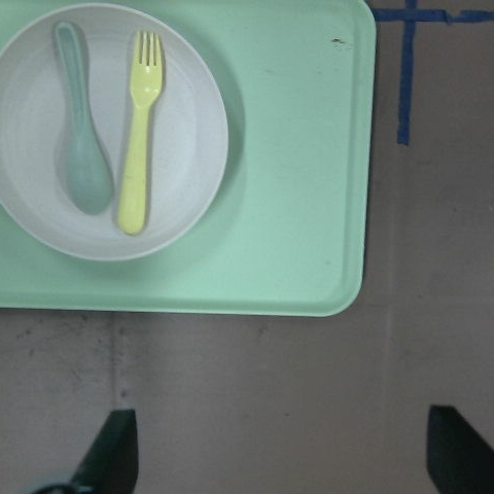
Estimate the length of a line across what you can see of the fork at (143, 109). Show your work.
True span: about 16.2 cm
Opposite edges: (132, 234), (150, 33)
Apparent span = sqrt((150 - 132)^2 + (234 - 33)^2) = 202 px
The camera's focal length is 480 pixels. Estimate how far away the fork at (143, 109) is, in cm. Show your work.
Distance from the camera = focal length * true span / apparent span = 480 * 16.2 / 202 = 38.5 cm
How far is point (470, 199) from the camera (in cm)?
41.1
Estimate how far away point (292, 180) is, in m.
0.408
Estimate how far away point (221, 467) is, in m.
0.443
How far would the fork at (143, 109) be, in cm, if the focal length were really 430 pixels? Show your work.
Distance from the camera = focal length * true span / apparent span = 430 * 16.2 / 202 = 34.5 cm
